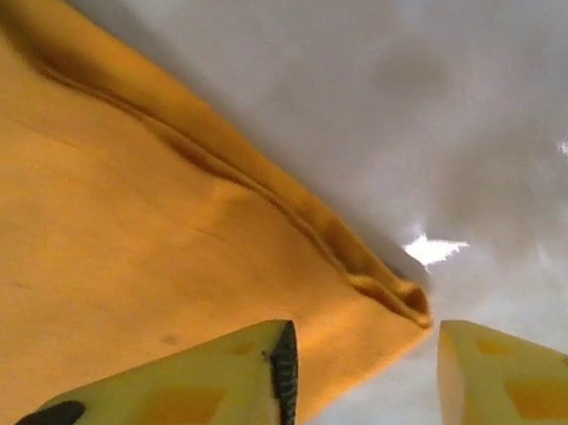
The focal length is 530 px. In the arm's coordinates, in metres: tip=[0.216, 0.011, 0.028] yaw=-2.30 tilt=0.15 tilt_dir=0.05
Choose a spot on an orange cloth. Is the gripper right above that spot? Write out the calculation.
Orange cloth: at (113, 229)
Going straight down, the gripper lands at: (376, 277)
Error right in the picture: about -0.059 m
Error up in the picture: about 0.009 m
Picture right, in the arm's axes = (cos(yaw), sin(yaw)) = (cos(-2.30), sin(-2.30)) = (-0.666, -0.746)
Picture up, in the arm's axes = (-sin(yaw), cos(yaw)) = (0.746, -0.666)
Move = error right * picture right + error up * picture up = -0.059 * (-0.666, -0.746) + 0.009 * (0.746, -0.666) = (0.046, 0.038) m
New position = tip + move = (0.216, 0.011) + (0.046, 0.038) = (0.262, 0.049) m
Distance to move = sqrt(0.046^2 + 0.038^2) = 0.060 m
Lined up (within 0.02 m)? 0.060 >= 0.02, so no
